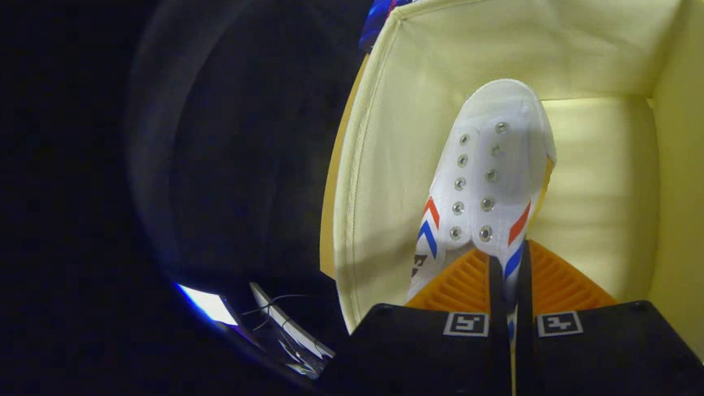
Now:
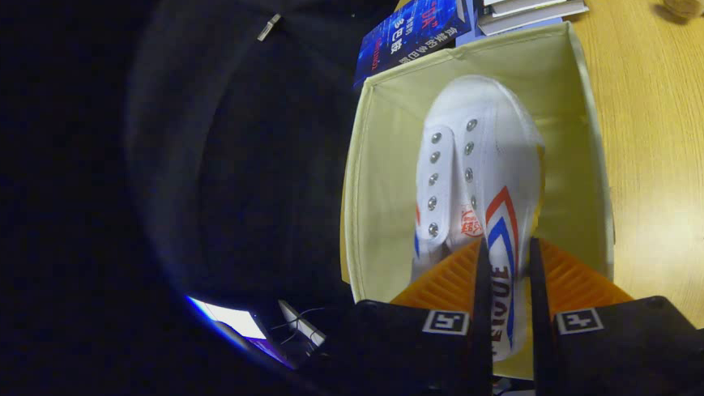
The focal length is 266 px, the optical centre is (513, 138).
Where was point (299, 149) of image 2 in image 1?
[286, 115]
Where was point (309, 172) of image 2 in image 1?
[293, 142]
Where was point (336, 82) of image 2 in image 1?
[336, 44]
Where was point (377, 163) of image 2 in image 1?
[390, 128]
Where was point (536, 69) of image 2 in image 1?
[635, 28]
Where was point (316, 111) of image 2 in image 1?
[310, 75]
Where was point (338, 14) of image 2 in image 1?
out of view
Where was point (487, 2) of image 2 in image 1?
out of view
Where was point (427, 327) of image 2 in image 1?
on the gripper
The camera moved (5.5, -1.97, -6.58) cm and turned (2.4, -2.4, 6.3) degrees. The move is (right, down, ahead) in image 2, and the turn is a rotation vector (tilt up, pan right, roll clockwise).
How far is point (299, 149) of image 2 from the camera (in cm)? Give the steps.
Same point in image 1: (286, 115)
Lens distortion: too large to triangulate
Depth ≈ 61.0 cm
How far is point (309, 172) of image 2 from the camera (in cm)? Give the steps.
Same point in image 1: (293, 142)
Lens distortion: too large to triangulate
Depth ≈ 63.3 cm
